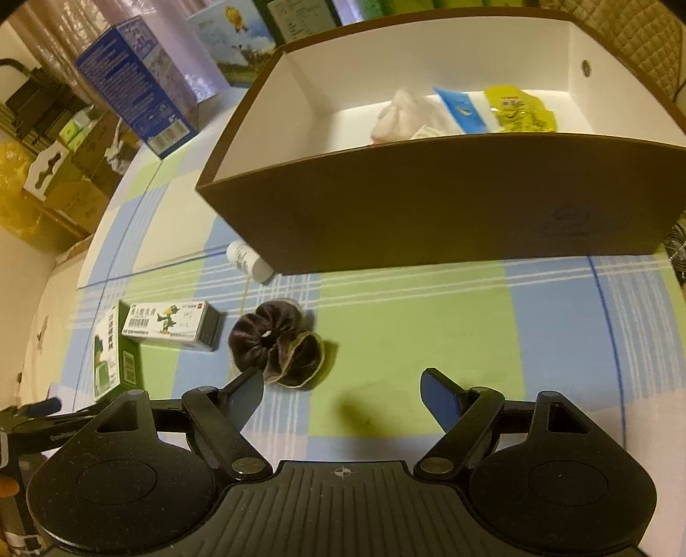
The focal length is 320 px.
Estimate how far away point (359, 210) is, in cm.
18.8
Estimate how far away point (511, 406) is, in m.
0.082
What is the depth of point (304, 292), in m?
0.267
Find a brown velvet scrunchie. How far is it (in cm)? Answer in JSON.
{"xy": [274, 342], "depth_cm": 21.9}
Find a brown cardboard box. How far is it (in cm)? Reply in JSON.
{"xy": [429, 205], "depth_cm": 17.7}
